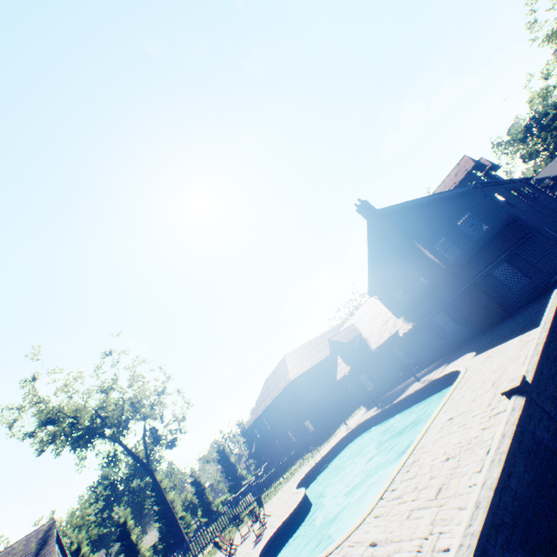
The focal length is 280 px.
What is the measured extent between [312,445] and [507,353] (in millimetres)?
22484

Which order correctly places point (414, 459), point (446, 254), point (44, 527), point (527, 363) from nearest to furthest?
1. point (527, 363)
2. point (414, 459)
3. point (446, 254)
4. point (44, 527)

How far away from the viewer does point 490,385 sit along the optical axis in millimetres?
9469

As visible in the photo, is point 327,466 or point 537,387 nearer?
point 537,387

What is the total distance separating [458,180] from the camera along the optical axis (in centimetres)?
2245

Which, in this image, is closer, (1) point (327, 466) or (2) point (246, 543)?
(2) point (246, 543)

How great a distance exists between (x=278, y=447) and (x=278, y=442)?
696 millimetres

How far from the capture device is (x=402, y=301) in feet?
78.8

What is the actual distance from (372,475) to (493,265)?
602 inches

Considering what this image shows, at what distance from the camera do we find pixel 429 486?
673cm

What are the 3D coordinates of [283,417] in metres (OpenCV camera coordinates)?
(0.66, 19.27, 38.66)

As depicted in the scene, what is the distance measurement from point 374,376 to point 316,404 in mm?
11770

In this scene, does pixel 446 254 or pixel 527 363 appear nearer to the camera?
pixel 527 363

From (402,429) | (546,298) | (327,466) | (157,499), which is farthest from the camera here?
(157,499)

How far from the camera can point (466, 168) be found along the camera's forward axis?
22.1 meters

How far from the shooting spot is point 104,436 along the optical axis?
3050 cm

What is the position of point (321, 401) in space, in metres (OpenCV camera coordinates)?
(5.41, 15.46, 34.97)

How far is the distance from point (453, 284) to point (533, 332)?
7.23m

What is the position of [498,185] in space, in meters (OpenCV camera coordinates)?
(16.56, -6.98, 20.98)

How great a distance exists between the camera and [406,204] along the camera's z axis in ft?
63.7

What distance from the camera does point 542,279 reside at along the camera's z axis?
609 inches

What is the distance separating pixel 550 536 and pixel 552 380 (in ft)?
11.9

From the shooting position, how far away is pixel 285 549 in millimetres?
12273
